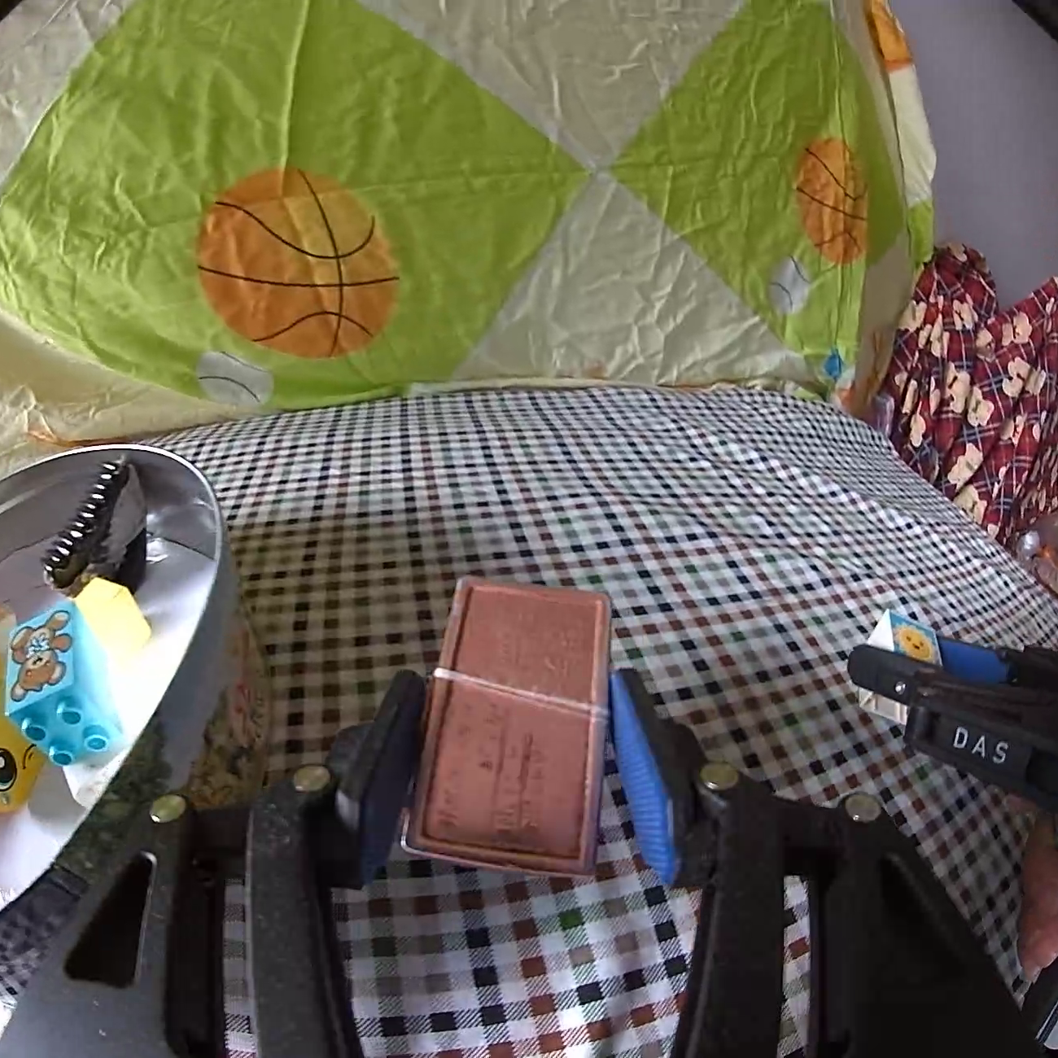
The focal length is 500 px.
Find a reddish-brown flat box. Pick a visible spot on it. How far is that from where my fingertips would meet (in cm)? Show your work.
Where the fingertips would meet: pixel (514, 686), depth ≈ 13.1 cm
Reddish-brown flat box: pixel (521, 781), depth ≈ 10.2 cm
Ahead = object depth − fingertip depth = 10.2 − 13.1 = -2.9 cm
Right of the fingertips ≈ 0.2 cm
Down from the fingertips ≈ 1.5 cm
Distance = √(ahead² + right² + down²) = √((-2.9)² + 0.2² + 1.5²) = 3.3 cm
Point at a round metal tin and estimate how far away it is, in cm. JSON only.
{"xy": [225, 587], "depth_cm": 13.2}
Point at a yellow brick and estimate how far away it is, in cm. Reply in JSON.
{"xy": [115, 614], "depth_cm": 15.5}
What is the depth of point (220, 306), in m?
0.297
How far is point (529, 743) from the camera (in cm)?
10.8
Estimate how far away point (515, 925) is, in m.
0.115
